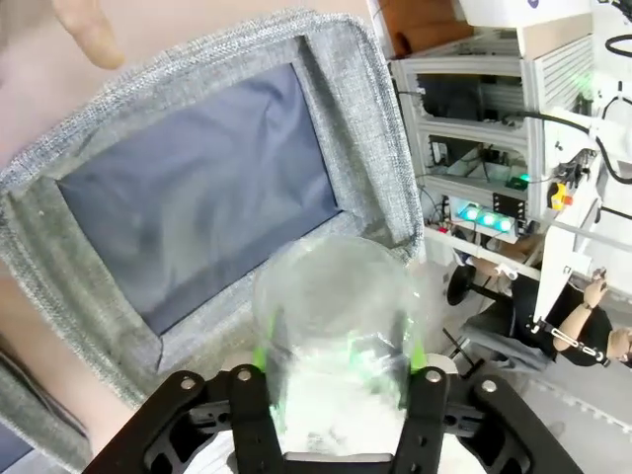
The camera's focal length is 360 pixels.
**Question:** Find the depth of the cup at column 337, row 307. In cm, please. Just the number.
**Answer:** 11.2

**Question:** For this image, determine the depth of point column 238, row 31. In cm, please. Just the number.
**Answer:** 19.2

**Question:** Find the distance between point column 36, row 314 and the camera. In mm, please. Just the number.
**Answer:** 216

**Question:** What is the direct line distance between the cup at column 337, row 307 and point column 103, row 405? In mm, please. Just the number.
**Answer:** 295

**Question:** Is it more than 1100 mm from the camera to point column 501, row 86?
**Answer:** Yes.

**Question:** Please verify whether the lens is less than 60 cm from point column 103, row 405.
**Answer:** Yes.

